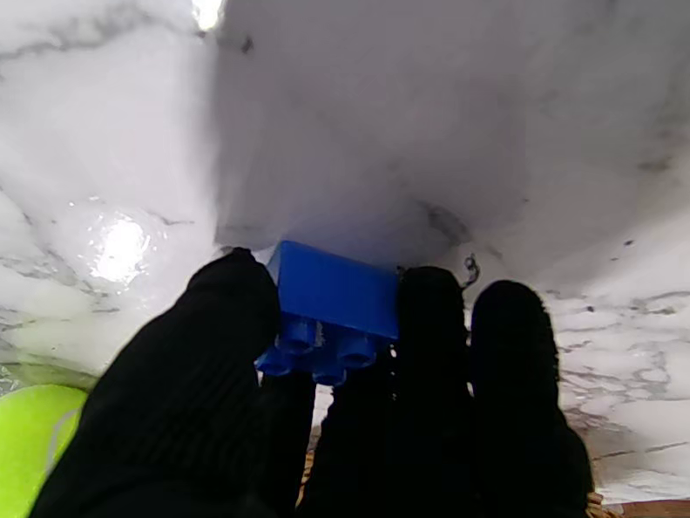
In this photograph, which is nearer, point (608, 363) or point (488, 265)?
point (488, 265)

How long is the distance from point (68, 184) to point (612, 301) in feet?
0.456

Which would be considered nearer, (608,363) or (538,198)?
(538,198)

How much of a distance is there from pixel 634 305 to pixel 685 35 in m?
0.081

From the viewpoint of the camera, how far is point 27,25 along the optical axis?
7.4cm

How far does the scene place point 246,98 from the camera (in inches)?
3.29

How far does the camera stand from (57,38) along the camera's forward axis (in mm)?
76

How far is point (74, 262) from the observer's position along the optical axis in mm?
127

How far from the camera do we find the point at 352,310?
109mm

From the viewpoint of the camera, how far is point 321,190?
0.332ft

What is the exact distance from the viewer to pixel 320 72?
79 millimetres

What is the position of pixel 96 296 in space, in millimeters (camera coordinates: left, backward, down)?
(77, -144, 12)

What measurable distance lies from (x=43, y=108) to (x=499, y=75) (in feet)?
0.263

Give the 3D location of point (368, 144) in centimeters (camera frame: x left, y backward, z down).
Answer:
(-0.4, -9.1, -2.1)

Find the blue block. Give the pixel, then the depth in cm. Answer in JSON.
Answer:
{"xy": [334, 297], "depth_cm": 10.8}

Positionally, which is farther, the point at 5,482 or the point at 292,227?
the point at 5,482

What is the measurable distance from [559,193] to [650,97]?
23 millimetres

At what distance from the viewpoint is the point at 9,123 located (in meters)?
0.089
